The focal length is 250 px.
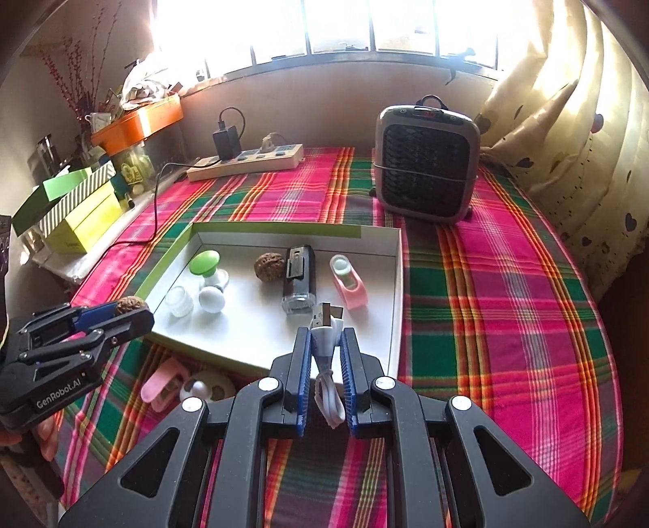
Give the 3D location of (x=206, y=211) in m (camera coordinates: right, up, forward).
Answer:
(-0.184, 0.097, 0.359)

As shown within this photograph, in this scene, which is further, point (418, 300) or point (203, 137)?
point (203, 137)

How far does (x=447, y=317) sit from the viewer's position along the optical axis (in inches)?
7.54

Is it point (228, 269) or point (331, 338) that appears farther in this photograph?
point (228, 269)

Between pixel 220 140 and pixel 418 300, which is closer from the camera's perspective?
pixel 418 300

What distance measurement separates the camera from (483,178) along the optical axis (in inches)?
14.52

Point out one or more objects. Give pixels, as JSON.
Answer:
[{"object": "white USB cable", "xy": [324, 336]}]

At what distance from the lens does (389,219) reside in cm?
29.0

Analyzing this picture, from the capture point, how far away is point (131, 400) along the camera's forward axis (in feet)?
0.52

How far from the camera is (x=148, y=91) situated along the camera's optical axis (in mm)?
347

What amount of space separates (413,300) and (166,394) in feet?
0.74

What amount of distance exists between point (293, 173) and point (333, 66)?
0.28 m

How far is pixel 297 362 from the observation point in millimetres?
90

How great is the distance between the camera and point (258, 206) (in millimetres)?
339

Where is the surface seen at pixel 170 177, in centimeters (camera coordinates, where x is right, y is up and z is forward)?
(-40.0, 25.0, 53.6)

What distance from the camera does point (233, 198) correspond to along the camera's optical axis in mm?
374

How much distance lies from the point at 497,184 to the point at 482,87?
22.5cm

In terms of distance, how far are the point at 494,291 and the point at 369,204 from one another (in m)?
0.19
